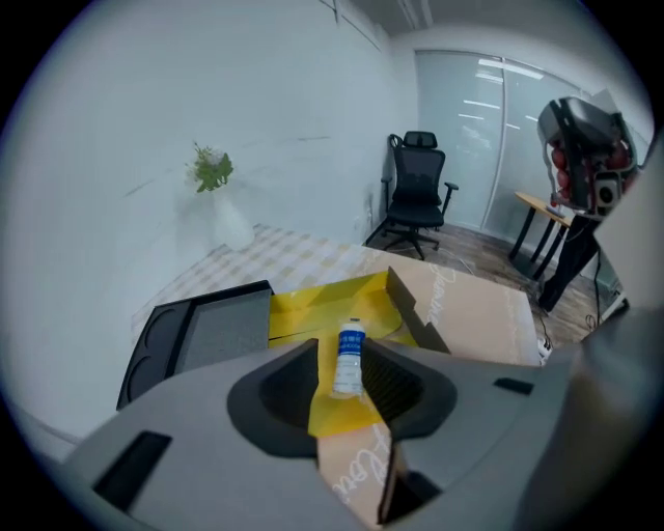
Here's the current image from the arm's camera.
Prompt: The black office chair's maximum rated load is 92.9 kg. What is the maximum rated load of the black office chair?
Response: 92.9 kg

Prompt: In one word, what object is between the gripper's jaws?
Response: Bottle

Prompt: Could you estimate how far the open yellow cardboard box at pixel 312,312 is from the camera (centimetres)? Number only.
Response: 26.1

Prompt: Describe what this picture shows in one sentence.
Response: A gripper's wide-angle camera looks over a table with a checked cloth, where a small white and blue bottle sits between the jaws near an open yellow-lined box and a black tray, with a vase of flowers, an office chair and glass panels beyond.

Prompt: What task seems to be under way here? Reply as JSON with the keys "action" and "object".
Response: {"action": "pick up or place", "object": "small white and blue bottle"}

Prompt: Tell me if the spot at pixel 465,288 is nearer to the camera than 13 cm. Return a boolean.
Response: false

